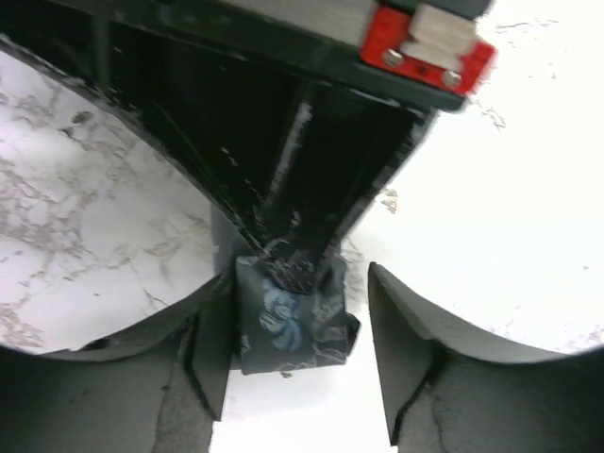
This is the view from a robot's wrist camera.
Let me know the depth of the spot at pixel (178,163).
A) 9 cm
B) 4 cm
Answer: A) 9 cm
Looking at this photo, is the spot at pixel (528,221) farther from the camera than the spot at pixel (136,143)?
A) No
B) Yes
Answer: B) Yes
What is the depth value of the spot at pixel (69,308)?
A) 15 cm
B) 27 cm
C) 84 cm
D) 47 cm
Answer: A) 15 cm
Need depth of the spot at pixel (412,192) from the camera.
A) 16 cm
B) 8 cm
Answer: A) 16 cm
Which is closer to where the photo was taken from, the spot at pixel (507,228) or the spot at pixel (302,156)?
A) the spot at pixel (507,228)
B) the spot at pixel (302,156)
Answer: B) the spot at pixel (302,156)
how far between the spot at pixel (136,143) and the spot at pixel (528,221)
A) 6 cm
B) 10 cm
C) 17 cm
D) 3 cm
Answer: C) 17 cm
